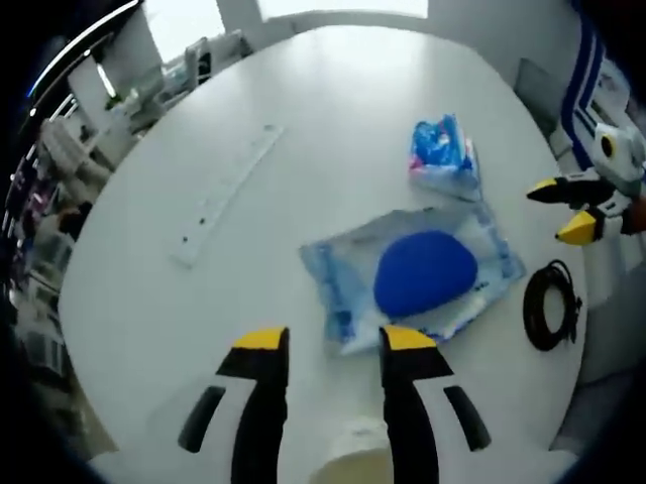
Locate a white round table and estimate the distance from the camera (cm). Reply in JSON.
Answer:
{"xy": [333, 91], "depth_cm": 37.9}

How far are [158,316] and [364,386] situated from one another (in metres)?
0.253

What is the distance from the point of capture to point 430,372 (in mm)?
69

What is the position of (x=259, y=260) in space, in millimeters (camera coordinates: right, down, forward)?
(-76, 23, 218)

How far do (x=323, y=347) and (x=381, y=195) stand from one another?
177mm

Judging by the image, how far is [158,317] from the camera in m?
0.192

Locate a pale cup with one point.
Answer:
(353, 461)

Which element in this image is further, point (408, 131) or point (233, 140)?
point (233, 140)

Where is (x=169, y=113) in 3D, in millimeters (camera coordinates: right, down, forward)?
(-578, -448, 494)

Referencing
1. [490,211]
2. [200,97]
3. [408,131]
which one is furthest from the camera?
[200,97]

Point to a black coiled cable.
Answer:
(552, 305)

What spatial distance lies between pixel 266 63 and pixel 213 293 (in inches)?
31.63

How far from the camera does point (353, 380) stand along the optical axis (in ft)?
0.515

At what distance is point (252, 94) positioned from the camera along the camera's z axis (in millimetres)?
419

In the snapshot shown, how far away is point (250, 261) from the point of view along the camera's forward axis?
0.717 feet

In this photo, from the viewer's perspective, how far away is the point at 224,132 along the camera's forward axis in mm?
345

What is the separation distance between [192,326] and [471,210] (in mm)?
342

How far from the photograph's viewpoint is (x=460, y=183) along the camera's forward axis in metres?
0.219

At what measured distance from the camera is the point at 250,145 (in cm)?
31.1

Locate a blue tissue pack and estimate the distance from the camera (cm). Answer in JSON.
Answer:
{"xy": [441, 153], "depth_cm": 23.1}

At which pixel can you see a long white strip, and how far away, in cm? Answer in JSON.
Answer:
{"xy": [227, 193], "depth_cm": 26.7}

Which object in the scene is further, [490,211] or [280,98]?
[280,98]
